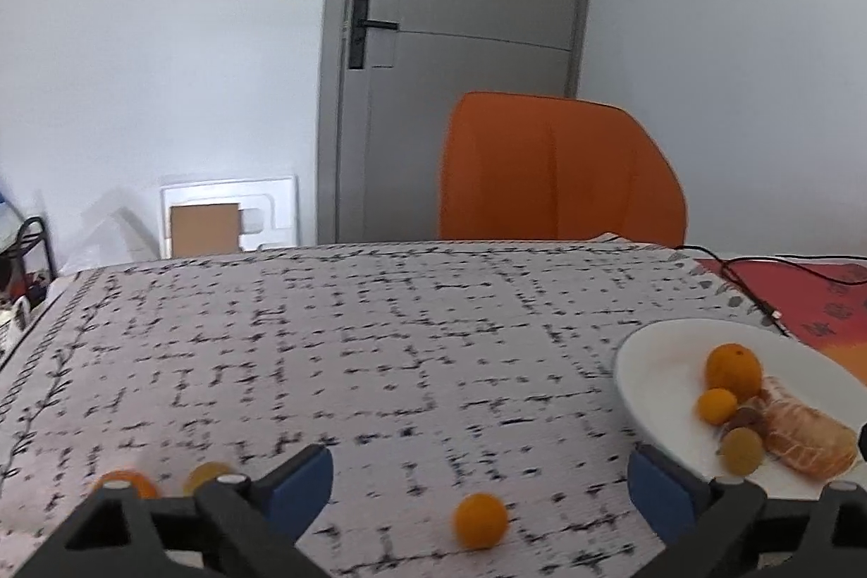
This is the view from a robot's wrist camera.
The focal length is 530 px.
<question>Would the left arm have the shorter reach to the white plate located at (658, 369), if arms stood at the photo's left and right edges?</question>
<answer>No.</answer>
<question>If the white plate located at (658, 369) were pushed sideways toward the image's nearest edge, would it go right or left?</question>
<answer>Right.</answer>
